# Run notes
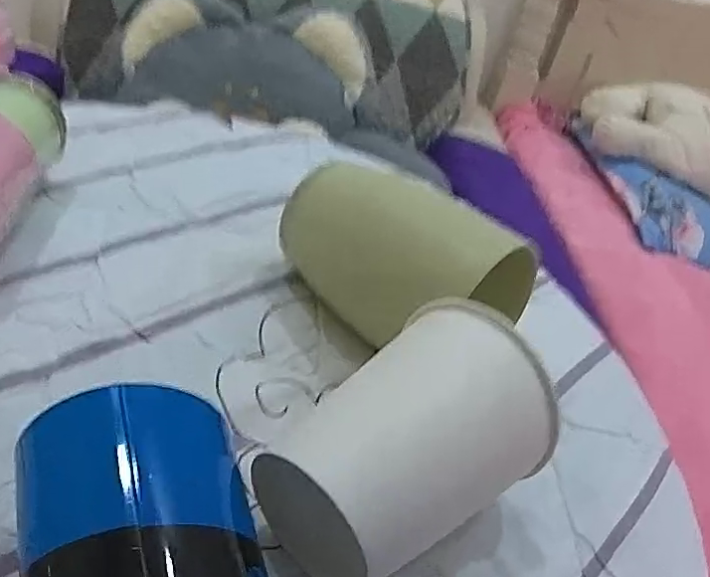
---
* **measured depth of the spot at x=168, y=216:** 32.0 cm
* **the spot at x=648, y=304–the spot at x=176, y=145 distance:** 63.3 cm
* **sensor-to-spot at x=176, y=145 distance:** 38.8 cm
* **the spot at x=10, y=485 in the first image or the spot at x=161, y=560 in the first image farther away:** the spot at x=10, y=485 in the first image
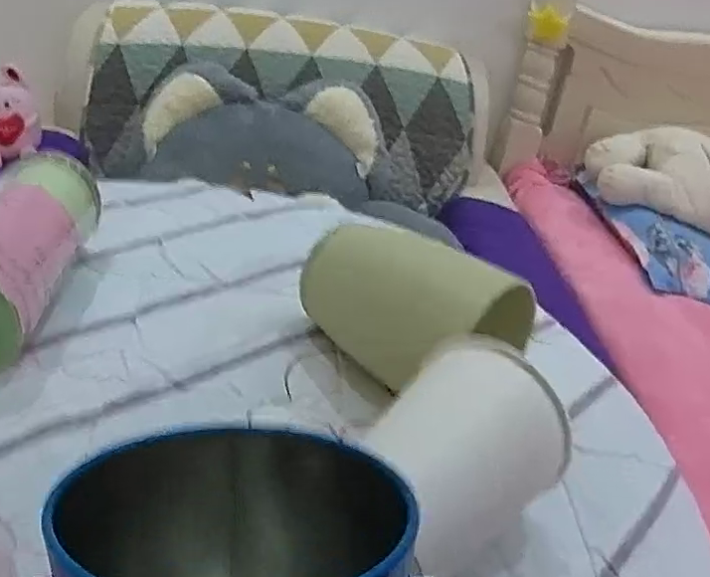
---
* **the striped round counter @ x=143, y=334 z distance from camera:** 30.0 cm
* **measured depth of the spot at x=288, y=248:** 41.3 cm
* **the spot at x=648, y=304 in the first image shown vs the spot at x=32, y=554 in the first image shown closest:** the spot at x=32, y=554 in the first image shown
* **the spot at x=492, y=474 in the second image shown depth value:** 19.5 cm
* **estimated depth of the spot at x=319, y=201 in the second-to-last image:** 27.6 cm
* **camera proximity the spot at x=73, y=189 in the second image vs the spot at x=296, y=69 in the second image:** the spot at x=73, y=189 in the second image
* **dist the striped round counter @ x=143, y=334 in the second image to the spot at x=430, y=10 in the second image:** 105.5 cm
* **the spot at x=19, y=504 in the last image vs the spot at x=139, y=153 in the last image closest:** the spot at x=19, y=504 in the last image
